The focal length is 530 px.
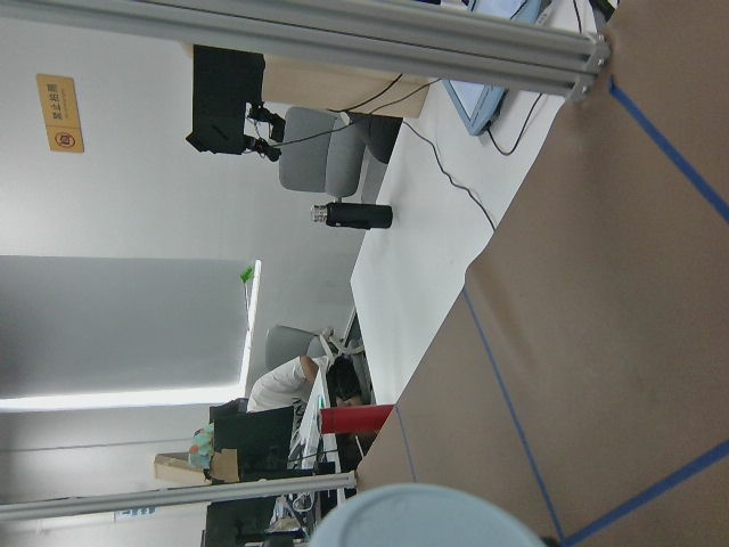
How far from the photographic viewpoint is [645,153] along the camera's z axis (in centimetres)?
53.3

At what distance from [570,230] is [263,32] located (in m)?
0.412

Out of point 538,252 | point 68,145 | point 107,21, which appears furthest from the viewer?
point 68,145

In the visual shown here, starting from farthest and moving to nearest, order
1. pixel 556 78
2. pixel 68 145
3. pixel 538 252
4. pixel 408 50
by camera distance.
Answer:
1. pixel 68 145
2. pixel 538 252
3. pixel 556 78
4. pixel 408 50

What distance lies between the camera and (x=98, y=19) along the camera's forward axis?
0.440 metres

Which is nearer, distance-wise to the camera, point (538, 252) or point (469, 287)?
point (538, 252)

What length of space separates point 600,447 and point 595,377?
73 millimetres

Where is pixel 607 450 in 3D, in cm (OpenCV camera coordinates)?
(25.5, 18.9, 55.5)

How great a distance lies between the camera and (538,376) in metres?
0.676

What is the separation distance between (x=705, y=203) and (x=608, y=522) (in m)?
0.331

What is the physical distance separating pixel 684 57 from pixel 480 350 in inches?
18.48

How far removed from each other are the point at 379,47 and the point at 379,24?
21 mm

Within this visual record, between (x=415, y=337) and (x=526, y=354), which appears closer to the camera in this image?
(x=526, y=354)

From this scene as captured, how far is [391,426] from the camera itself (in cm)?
115.3

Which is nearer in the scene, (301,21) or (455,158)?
(301,21)

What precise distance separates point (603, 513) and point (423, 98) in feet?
3.054

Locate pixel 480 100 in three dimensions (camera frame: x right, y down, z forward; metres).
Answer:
(0.201, -0.300, 0.926)

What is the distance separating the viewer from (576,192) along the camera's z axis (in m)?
0.628

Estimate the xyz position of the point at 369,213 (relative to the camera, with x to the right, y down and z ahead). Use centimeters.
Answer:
(1.0, -15.5, 140.4)

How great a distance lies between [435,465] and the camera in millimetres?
940

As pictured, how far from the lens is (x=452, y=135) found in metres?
1.098

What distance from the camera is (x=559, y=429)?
62.9cm

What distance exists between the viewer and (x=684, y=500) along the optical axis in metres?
0.463
